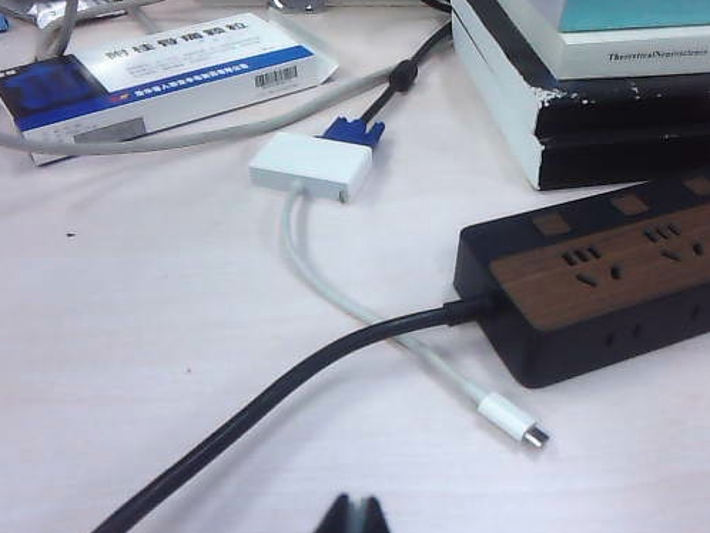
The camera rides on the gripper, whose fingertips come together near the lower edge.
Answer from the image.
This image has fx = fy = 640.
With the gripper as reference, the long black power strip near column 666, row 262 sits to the right.
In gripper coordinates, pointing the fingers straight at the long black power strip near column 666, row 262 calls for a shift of 0.110 meters to the right and 0.057 meters down.
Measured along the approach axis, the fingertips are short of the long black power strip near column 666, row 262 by 0.169 meters.
